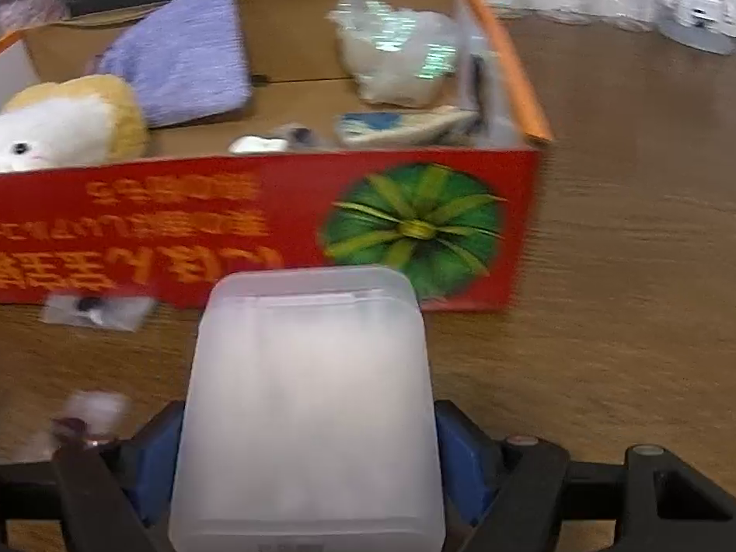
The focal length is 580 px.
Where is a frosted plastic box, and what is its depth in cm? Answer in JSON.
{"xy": [308, 464], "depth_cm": 10.6}
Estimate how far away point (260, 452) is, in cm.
10.8
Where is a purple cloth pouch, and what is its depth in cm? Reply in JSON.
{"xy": [183, 57], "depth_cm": 33.8}
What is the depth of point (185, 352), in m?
0.211
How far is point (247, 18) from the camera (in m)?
0.360
